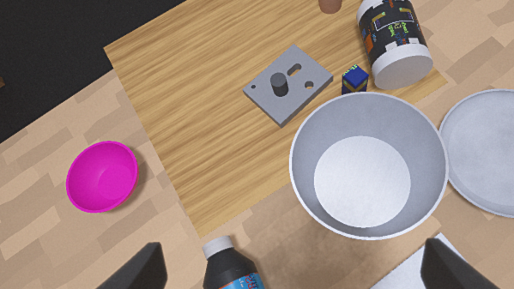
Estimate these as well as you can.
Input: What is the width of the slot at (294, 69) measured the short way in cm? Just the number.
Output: 1
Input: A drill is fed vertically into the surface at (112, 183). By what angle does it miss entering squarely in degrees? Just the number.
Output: 0
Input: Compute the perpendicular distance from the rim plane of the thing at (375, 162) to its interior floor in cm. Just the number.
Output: 7
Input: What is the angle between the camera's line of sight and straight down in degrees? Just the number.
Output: 25
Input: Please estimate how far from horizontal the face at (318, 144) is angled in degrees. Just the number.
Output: 70
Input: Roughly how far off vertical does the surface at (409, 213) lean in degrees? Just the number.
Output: 19
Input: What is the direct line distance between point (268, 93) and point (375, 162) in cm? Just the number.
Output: 15
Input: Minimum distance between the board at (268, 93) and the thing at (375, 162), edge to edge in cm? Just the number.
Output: 5
